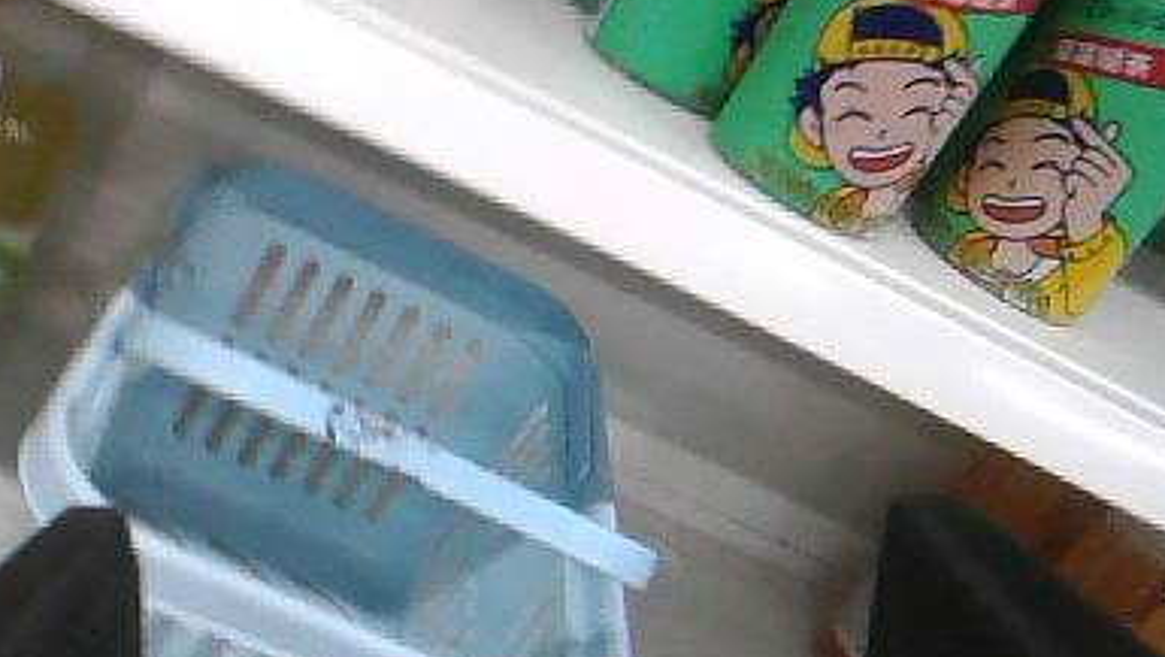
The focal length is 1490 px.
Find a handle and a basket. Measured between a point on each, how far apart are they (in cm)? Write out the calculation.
Handle: pixel (158, 337), depth ≈ 41.5 cm
Basket: pixel (340, 419), depth ≈ 41.4 cm
Difference in the image plane ≈ 5.5 cm
Depth difference = 41.5 - 41.4 = 0.1 cm
Straight-line distance = √(difference in the image plane² + depth difference²) = √(5.5² + 0.1²) = 5.5 cm
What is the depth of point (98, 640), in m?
0.100
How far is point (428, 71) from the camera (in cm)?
42.1
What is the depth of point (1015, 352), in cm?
46.4
